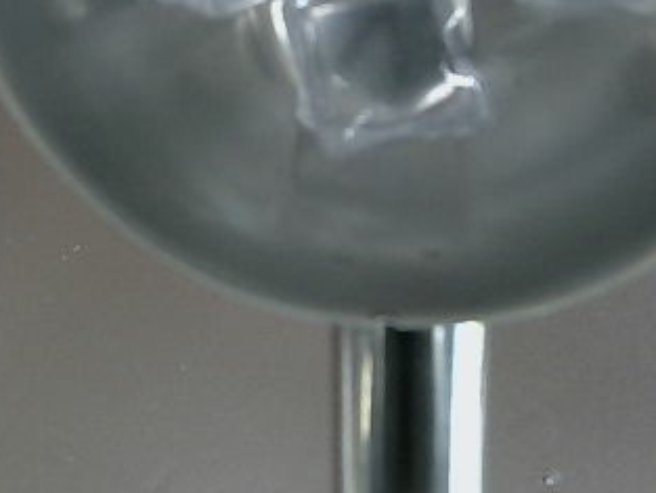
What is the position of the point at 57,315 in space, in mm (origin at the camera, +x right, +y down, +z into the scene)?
(-90, 23, 325)

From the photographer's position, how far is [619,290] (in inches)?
13.54

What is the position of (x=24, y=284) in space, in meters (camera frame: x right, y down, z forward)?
(-0.099, 0.012, 0.317)

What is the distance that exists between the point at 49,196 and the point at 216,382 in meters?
0.093

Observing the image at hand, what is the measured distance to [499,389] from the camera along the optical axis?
364 mm

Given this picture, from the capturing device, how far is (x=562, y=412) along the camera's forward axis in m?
0.374

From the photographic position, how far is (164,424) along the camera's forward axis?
35.7 cm

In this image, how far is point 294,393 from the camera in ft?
1.165

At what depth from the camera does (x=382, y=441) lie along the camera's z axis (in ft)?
0.400

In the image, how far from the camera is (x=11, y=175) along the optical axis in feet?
0.964

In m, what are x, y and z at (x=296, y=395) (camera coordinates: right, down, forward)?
(-0.011, 0.053, 0.356)

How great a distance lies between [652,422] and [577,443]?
0.030 metres

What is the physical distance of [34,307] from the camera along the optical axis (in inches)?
12.69

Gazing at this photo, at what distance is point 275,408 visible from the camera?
0.358 m
